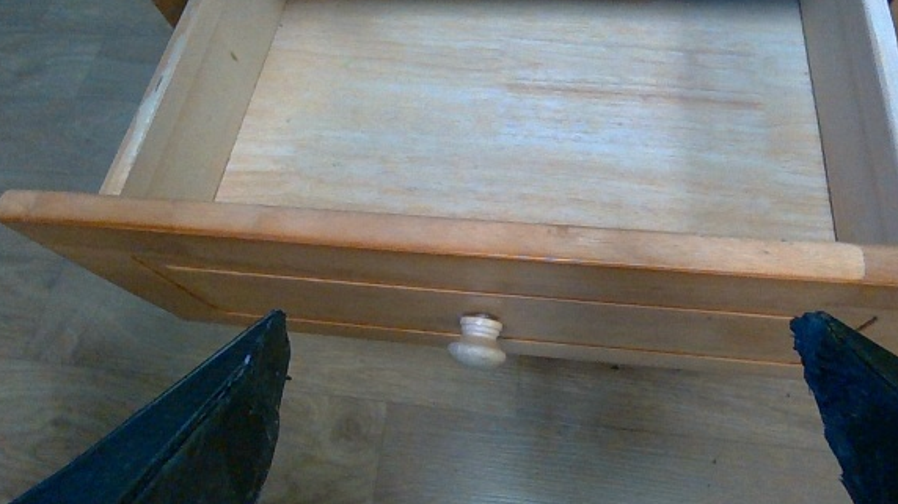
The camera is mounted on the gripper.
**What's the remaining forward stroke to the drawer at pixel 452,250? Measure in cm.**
10

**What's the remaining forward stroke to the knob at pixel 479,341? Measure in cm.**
11

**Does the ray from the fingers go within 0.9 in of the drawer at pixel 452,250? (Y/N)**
N

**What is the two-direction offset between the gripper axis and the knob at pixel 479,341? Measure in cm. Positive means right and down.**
[-1, 11]

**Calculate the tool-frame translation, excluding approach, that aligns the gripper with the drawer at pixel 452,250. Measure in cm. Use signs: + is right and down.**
[-2, 5]

